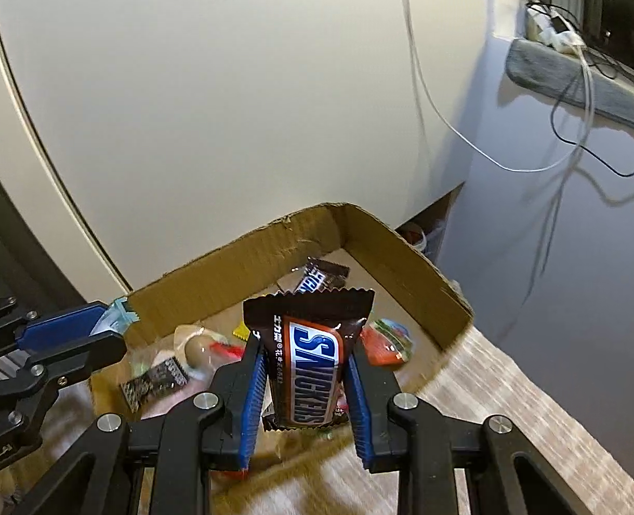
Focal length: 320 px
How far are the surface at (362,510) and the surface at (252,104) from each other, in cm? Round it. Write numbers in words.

Thirty-three centimetres

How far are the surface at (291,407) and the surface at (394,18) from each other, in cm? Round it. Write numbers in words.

Thirty-eight centimetres

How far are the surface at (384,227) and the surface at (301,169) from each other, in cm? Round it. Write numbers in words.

Thirteen centimetres

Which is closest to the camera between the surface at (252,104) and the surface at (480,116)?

The surface at (252,104)

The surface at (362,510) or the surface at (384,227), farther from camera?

The surface at (384,227)

